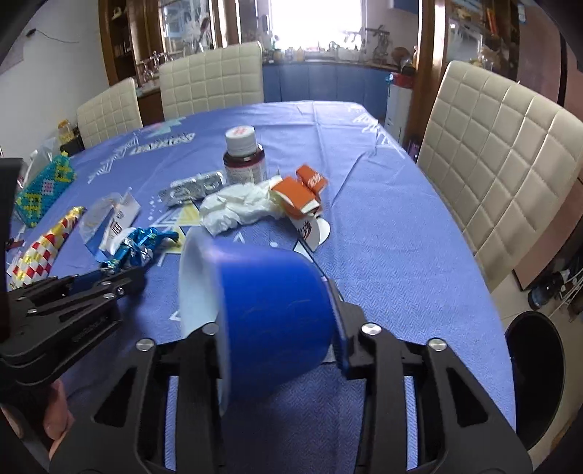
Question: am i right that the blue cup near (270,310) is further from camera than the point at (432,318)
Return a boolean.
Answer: False

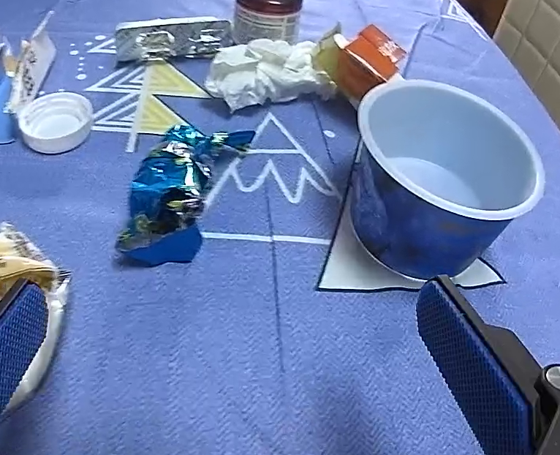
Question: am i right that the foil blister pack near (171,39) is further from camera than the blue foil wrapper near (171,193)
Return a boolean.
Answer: True

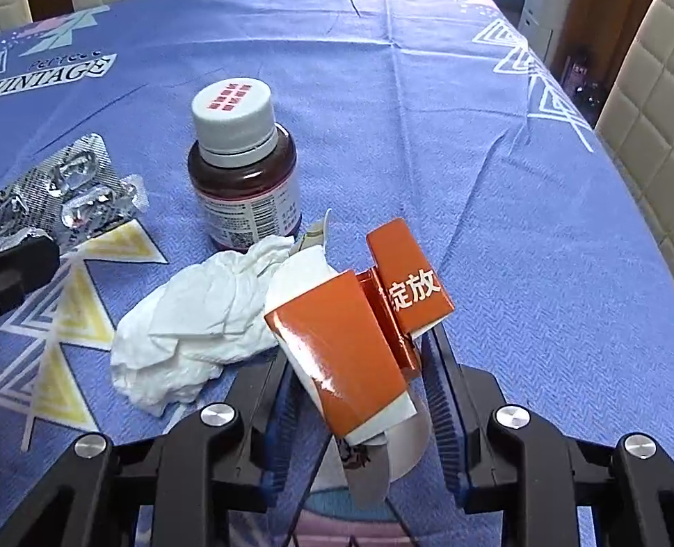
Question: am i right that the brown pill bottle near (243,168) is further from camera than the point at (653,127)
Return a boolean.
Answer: False

